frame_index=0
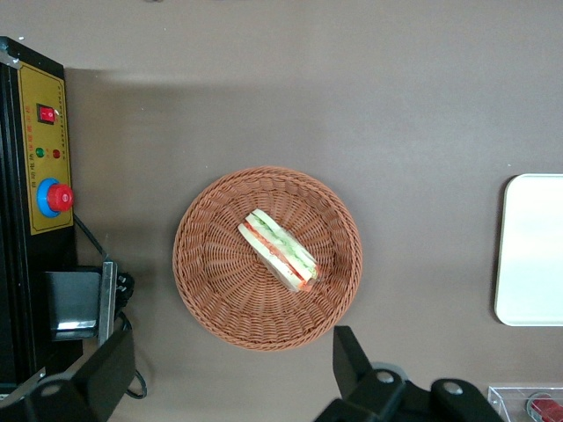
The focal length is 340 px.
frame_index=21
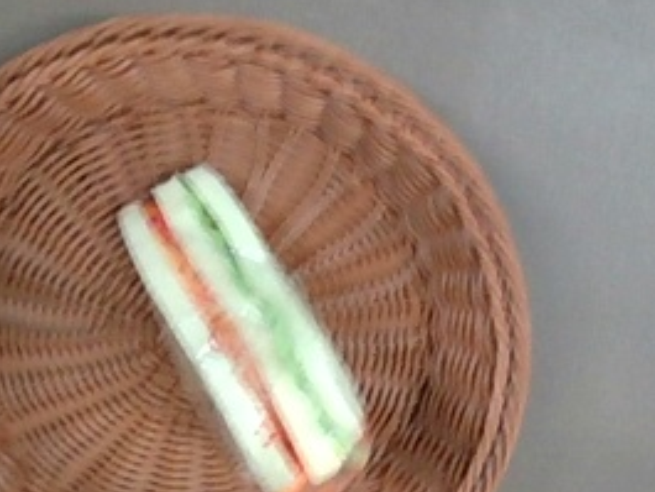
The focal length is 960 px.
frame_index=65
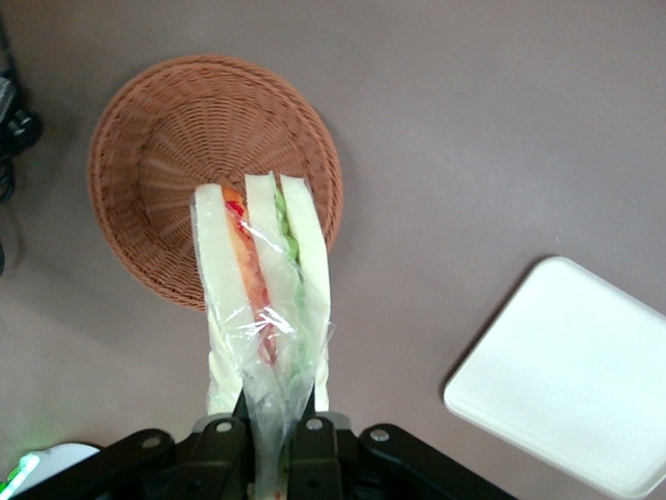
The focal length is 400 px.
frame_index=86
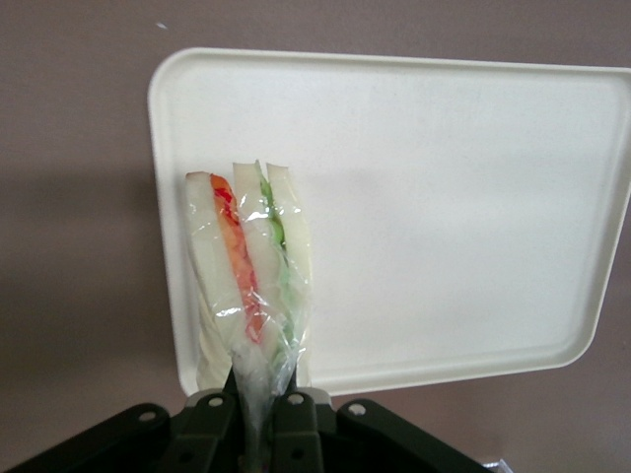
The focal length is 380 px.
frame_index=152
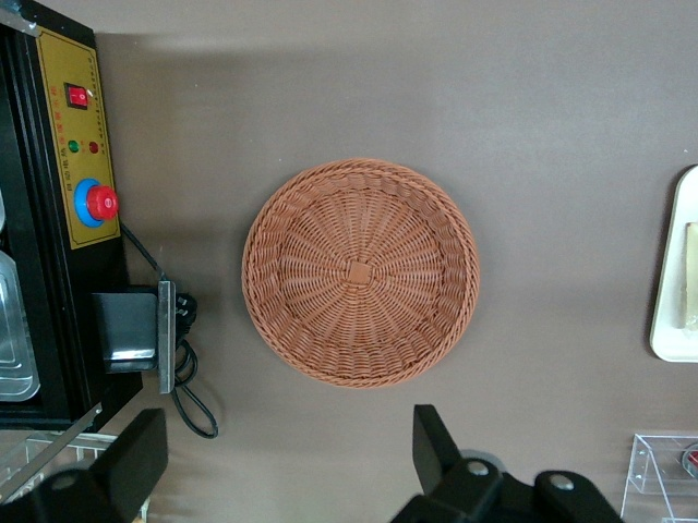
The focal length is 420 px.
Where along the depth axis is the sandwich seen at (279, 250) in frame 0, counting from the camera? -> 19.2 inches.
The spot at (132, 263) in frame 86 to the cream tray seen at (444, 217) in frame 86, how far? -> 9.6 inches.
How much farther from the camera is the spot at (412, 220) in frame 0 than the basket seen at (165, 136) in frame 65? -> 3.9 inches.
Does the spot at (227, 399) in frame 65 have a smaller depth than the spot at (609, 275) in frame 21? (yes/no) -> Yes.
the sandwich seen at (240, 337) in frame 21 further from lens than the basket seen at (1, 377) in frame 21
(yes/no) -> No.
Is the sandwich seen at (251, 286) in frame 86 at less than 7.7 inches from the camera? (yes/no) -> Yes.
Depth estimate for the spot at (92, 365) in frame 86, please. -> 11.6 inches.
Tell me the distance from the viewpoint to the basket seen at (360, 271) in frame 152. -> 22.1 inches.
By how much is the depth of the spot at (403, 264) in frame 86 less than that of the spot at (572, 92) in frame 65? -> 6.1 inches.
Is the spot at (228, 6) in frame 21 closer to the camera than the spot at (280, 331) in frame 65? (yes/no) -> No.
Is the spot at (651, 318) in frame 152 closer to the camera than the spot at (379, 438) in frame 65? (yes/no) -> No.
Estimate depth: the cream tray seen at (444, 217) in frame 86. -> 12.3 inches.
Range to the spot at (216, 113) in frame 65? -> 18.6 inches.
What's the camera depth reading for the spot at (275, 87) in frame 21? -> 16.1 inches.
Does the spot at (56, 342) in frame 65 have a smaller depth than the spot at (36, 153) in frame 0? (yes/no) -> No.
